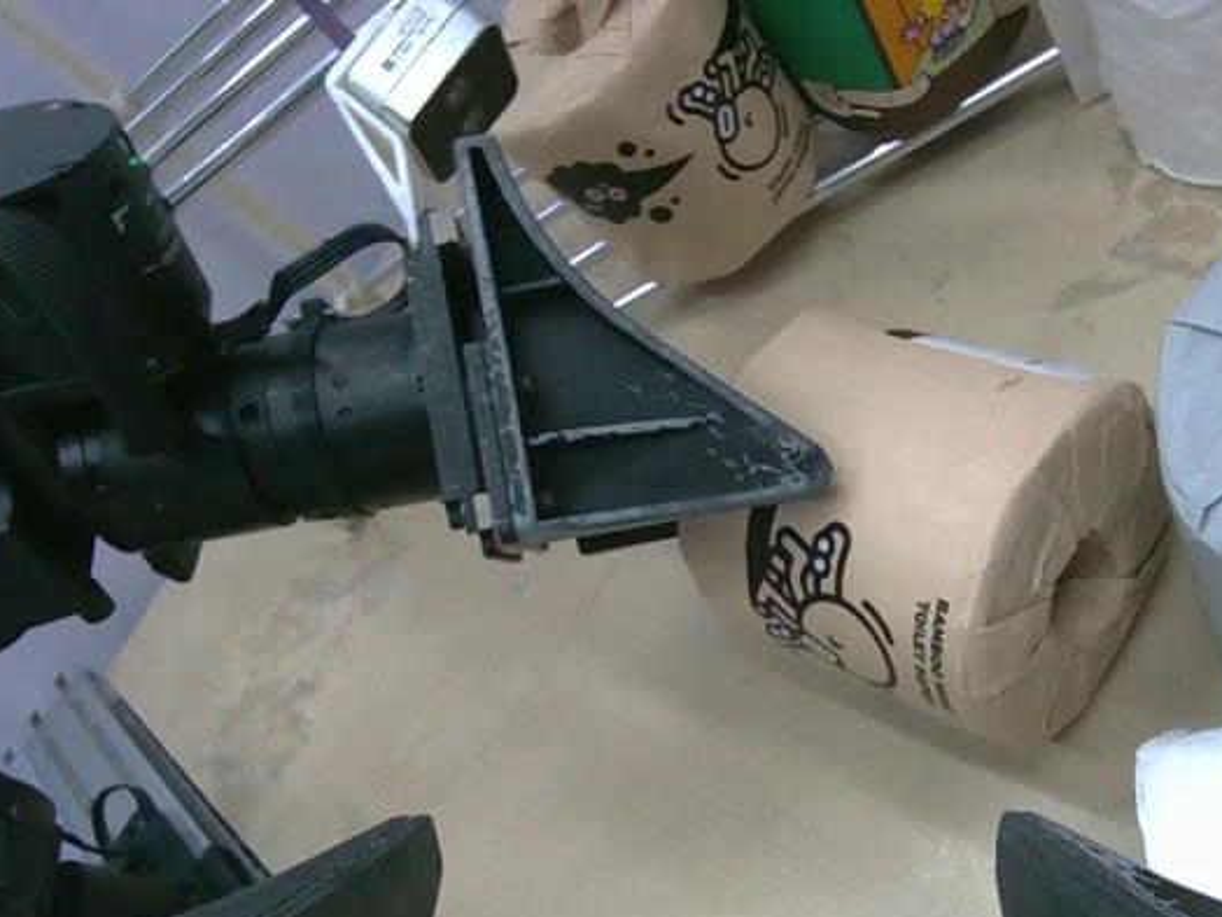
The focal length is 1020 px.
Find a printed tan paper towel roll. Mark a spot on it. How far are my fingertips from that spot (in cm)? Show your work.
Where the fingertips would meet: at (708, 823), depth ≈ 14.6 cm
Printed tan paper towel roll: at (957, 577), depth ≈ 24.6 cm
Ahead = object depth - fingertip depth = 24.6 - 14.6 = 10.0 cm
Right of the fingertips ≈ 5.9 cm
Down from the fingertips ≈ -3.5 cm
Distance = sqrt(ahead^2 + right^2 + down^2) = sqrt(10.0^2 + 5.9^2 + (-3.5)^2) = 12.1 cm
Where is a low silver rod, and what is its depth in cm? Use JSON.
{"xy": [1038, 64], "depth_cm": 41.0}
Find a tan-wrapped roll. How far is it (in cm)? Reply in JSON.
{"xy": [654, 122], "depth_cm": 39.1}
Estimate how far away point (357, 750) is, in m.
0.496
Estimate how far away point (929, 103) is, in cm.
41.6
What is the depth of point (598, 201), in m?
0.426
